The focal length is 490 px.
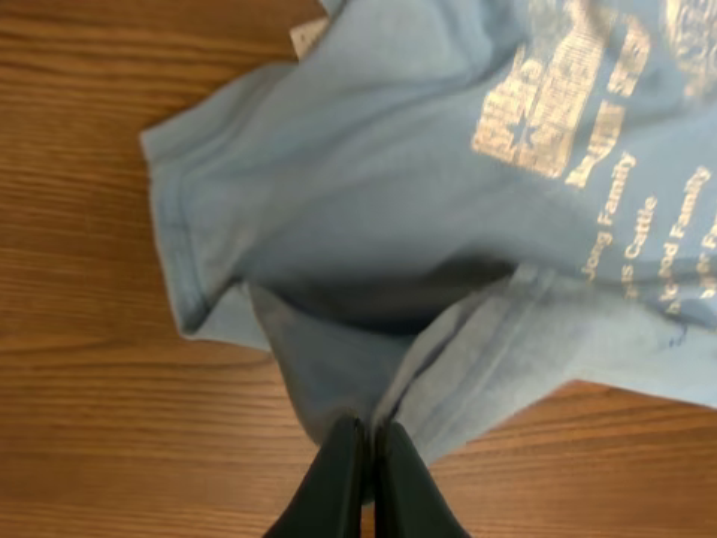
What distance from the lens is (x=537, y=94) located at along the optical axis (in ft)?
0.781

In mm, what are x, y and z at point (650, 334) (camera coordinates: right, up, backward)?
(166, -37, -269)

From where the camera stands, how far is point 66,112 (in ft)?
0.792

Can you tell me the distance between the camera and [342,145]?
0.244m

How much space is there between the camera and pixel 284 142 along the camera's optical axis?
0.798 feet

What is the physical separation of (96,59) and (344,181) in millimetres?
132

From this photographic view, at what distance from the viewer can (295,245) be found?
257 mm

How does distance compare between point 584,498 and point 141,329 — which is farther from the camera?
point 584,498

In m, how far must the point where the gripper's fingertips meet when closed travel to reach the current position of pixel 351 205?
0.171

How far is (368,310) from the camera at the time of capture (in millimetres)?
267

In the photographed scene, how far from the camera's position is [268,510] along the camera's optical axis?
1.041ft

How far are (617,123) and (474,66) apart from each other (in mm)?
80

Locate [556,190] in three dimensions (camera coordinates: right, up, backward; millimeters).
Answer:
(104, 41, -252)

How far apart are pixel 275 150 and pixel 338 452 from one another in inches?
7.60

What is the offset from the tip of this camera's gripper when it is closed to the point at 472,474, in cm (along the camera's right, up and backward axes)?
(7.2, -9.9, -21.6)

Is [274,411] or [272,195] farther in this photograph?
[274,411]

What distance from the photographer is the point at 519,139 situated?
0.244 m

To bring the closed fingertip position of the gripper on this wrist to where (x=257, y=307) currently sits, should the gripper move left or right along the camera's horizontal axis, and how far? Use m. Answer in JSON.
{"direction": "left", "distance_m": 0.055}

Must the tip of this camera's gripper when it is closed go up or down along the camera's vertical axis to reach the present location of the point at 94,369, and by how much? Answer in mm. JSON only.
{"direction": "down", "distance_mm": 25}

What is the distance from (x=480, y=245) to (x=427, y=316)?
48mm

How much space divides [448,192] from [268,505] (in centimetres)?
23.0

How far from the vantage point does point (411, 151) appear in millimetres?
245

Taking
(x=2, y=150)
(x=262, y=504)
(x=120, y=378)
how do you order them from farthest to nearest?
1. (x=262, y=504)
2. (x=120, y=378)
3. (x=2, y=150)

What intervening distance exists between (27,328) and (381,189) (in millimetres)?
213

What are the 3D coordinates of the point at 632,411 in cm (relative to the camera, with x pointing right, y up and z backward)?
(17.3, -9.0, -29.8)

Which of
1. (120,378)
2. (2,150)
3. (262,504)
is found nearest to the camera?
(2,150)

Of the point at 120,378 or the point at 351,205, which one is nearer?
the point at 351,205
